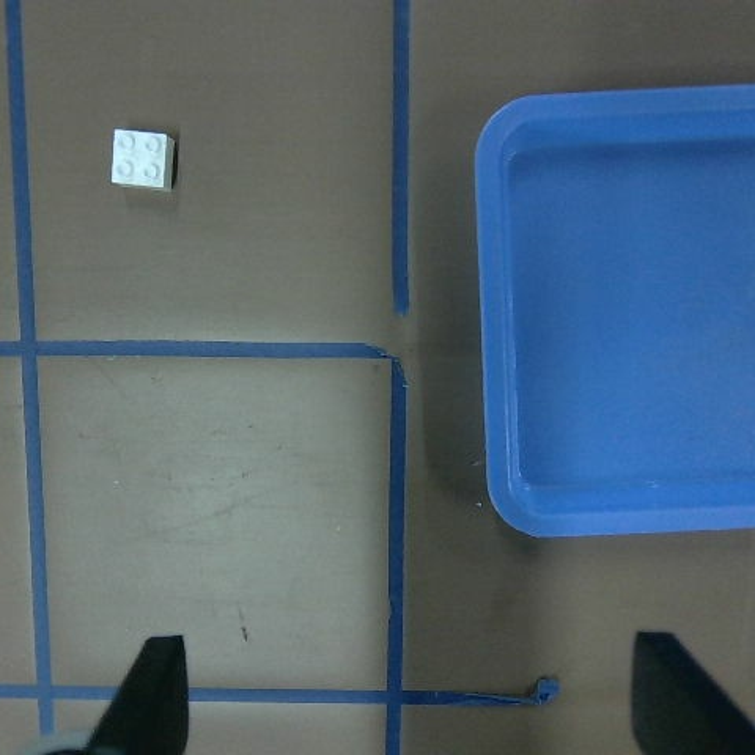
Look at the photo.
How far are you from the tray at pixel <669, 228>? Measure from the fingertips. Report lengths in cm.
Roughly 38.1 centimeters.
